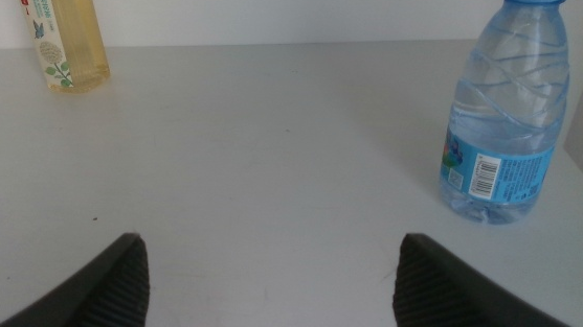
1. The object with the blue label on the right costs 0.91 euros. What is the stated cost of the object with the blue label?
0.91 euros
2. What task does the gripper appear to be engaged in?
Handling bottles on a table
3. Can you confirm the yellow tea bottle at (x=63, y=24) lies to the right of the end effector? Reply YES or NO.
NO
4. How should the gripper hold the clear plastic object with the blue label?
Gently, without squeezing too hard
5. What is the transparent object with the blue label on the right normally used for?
Holding drinking water
